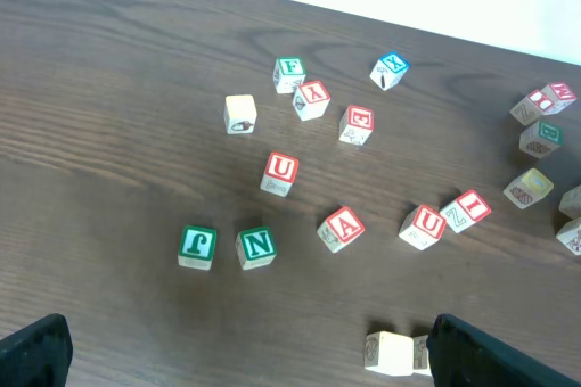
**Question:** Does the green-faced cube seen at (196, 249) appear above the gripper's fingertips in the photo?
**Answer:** Yes.

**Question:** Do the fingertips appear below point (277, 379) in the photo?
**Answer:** No.

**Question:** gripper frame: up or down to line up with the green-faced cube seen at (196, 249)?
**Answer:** It's down in the gripper's frame.

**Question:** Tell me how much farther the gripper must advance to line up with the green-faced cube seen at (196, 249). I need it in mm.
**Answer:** About 205 millimeters along the axis.

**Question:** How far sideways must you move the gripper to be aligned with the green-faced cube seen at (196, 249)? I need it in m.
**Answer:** It's 0.044 meters to the left.

